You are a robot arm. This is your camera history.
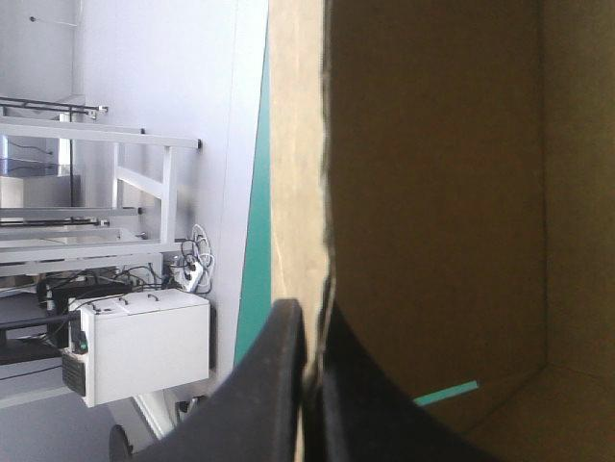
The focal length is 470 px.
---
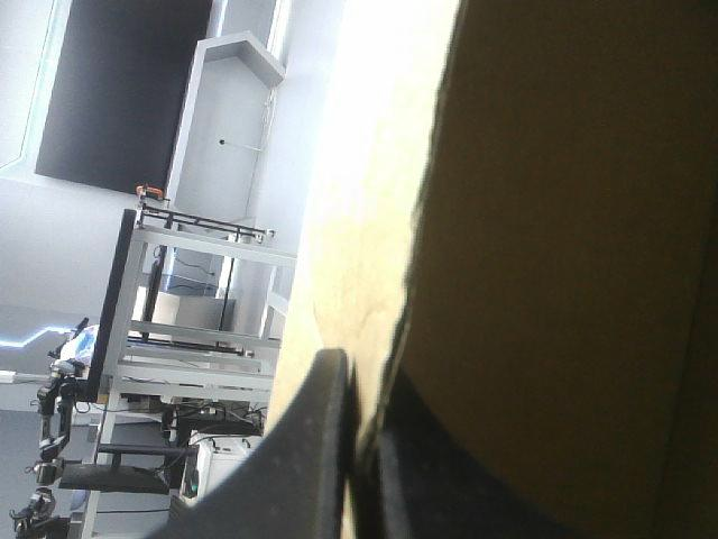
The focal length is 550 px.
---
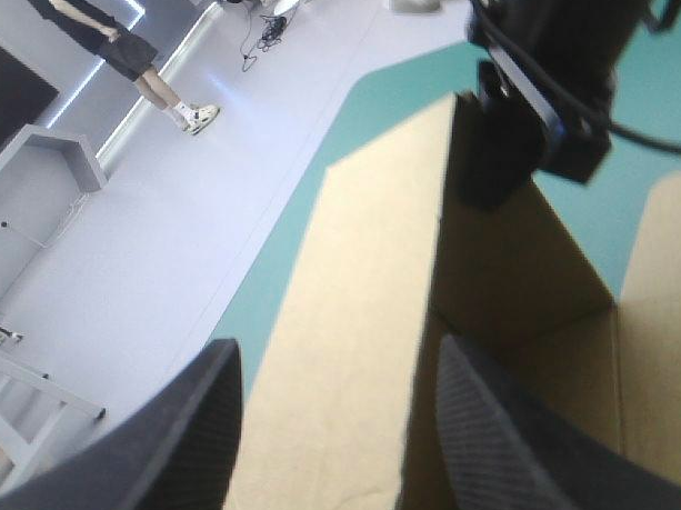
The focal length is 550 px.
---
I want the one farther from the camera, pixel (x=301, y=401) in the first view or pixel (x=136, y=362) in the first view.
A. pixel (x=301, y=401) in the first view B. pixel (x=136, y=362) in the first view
B

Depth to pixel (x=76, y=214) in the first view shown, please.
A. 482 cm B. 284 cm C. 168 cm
A

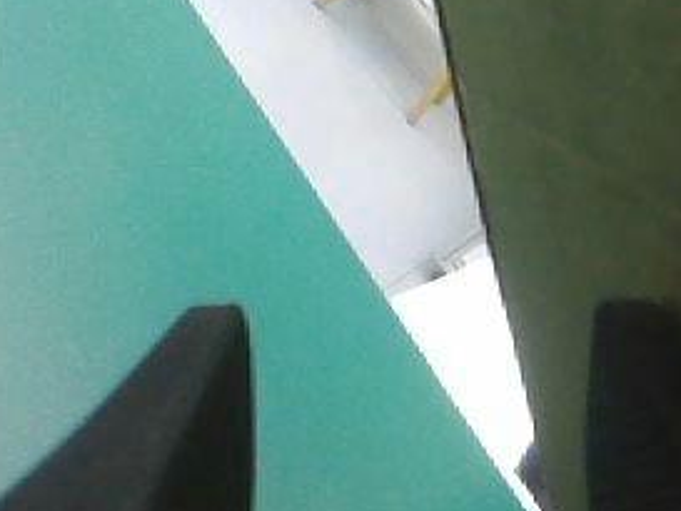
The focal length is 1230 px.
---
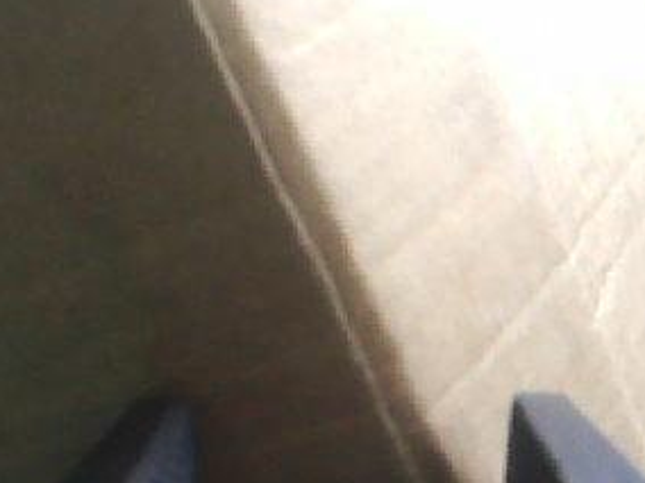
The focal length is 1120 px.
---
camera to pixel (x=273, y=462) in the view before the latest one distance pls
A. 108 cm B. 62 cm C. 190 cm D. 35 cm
B

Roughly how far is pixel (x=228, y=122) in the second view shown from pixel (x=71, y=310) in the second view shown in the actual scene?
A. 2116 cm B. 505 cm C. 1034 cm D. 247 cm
D

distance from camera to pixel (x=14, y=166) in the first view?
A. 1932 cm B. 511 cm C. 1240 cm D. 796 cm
B

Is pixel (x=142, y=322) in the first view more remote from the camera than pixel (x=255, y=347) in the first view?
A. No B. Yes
B

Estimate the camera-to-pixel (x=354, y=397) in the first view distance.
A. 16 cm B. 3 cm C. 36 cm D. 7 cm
D

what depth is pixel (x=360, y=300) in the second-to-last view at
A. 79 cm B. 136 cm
A

